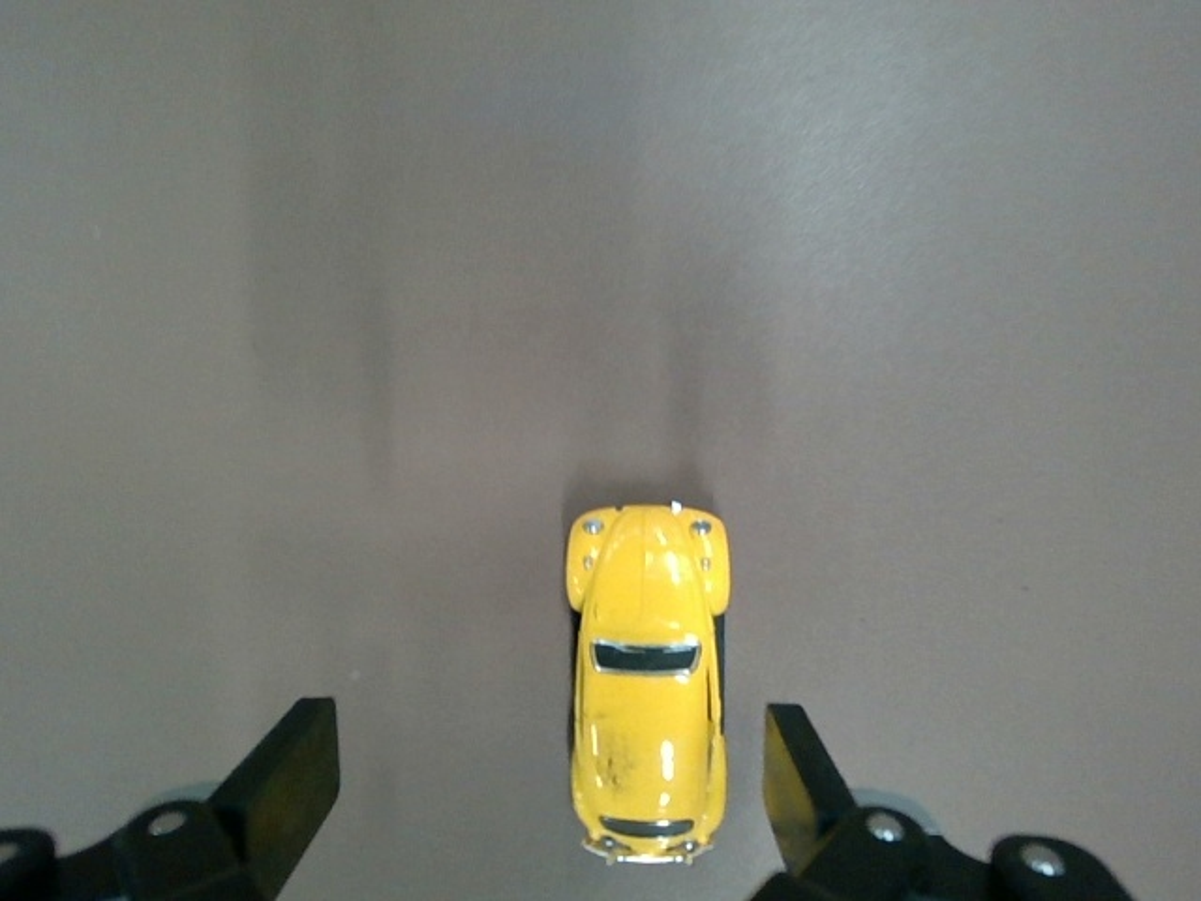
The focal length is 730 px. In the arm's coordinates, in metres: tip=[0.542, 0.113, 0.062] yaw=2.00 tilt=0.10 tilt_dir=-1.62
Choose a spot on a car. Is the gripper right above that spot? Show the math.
Car: pixel (648, 706)
Where the gripper would land: (575, 661)
Gap right in the image ≈ 0.020 m
Gap up in the image ≈ -0.011 m
Image right, in the arm's axes = (cos(yaw), sin(yaw)) = (cos(2.00), sin(2.00)) = (-0.416, 0.909)
Image up, in the arm's axes = (-sin(yaw), cos(yaw)) = (-0.909, -0.416)
Move = gap right × image right + gap up × image up = 0.020 × (-0.416, 0.909) + (-0.011) × (-0.909, -0.416) = (0.002, 0.023) m
Target = tip + move = (0.542, 0.113) + (0.002, 0.023) = (0.544, 0.136) m
Distance to move = √(0.002² + 0.023²) = 0.023 m
Lined up (within 0.02 m)? 0.023 ≥ 0.02, so no
